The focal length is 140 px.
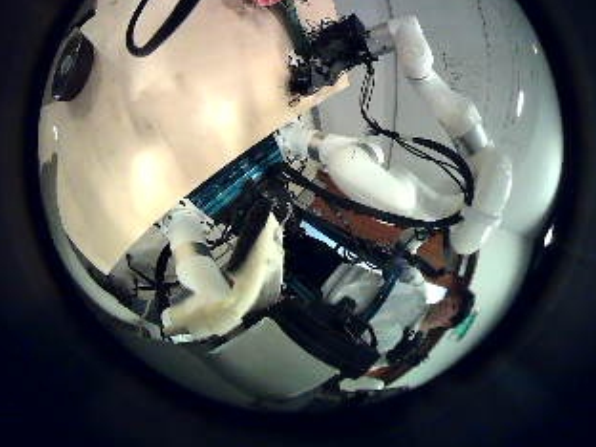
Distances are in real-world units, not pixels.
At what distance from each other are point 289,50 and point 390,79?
828 millimetres

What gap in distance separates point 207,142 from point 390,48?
1.560ft

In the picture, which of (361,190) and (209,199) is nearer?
(361,190)

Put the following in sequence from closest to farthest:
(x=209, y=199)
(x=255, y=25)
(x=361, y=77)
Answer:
(x=255, y=25) → (x=209, y=199) → (x=361, y=77)

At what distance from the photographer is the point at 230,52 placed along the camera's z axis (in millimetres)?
133

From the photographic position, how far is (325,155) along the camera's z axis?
0.34m

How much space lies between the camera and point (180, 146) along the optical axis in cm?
22.1

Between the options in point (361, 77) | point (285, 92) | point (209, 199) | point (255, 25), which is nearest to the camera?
point (255, 25)

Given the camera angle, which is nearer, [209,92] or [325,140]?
[209,92]

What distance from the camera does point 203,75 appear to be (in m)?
0.14

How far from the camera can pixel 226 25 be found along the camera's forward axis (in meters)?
0.08

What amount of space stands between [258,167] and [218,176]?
0.451 ft

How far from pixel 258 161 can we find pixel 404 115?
1.05 metres

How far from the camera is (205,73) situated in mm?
144

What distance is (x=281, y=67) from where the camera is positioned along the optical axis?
0.728 feet

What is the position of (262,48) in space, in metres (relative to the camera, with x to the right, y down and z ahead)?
(-0.094, -0.385, 0.158)

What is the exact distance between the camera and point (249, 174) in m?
0.44

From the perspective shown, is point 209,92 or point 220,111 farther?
point 220,111

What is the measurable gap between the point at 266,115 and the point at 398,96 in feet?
3.17

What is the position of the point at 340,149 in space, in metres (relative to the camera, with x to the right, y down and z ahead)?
(0.104, -0.164, 0.302)

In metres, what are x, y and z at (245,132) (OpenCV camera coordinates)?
(-0.136, -0.211, 0.296)

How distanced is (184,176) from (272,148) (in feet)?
0.94

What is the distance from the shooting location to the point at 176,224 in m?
0.32
